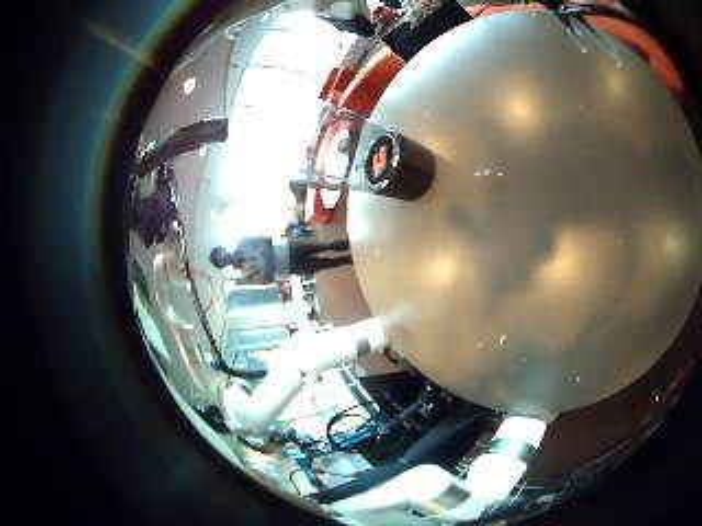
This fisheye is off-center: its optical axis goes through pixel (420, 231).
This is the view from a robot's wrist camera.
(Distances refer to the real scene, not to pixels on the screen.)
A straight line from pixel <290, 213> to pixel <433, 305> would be five hundred eighty-nine centimetres long.
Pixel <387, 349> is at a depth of forty-nine centimetres.
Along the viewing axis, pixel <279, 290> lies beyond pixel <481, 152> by three hundred thirty-eight centimetres.
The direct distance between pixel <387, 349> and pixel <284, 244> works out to one hundred thirty-six centimetres.
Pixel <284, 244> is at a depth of one hundred twenty-one centimetres.
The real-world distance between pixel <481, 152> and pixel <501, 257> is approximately sixteen centimetres.
